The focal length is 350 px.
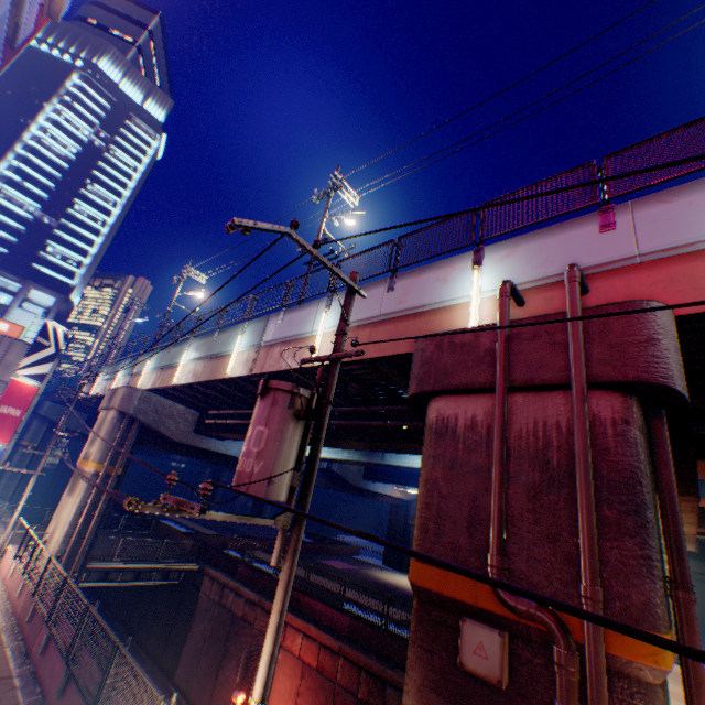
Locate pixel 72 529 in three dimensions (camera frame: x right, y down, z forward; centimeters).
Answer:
(-1366, 861, 1717)

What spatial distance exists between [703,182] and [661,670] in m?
7.15

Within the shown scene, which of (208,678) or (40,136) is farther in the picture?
(40,136)

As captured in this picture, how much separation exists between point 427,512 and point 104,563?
22.4 metres

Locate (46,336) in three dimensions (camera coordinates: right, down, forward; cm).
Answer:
(-2328, -122, 2684)

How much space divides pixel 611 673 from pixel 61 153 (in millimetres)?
73311

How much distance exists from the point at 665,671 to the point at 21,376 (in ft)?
115

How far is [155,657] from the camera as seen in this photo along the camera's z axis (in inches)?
896

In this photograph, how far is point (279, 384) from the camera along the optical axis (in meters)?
5.20

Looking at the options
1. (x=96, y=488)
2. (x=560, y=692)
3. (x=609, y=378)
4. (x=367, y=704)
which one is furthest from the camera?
(x=96, y=488)

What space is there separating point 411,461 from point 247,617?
12.7m

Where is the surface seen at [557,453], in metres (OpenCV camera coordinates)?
(2.96, 1.45, 5.07)

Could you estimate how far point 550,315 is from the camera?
589cm

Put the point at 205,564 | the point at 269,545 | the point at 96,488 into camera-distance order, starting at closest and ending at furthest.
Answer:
the point at 96,488 → the point at 205,564 → the point at 269,545

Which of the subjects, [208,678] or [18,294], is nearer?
[208,678]

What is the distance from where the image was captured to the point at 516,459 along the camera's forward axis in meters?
5.39

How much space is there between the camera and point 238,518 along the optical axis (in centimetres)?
470

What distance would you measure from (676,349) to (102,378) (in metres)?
32.6

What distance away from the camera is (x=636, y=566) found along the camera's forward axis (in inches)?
163

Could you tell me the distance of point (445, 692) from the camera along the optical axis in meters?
4.81

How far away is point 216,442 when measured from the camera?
22.5 m

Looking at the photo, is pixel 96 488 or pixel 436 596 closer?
pixel 436 596

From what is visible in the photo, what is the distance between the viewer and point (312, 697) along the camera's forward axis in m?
15.2
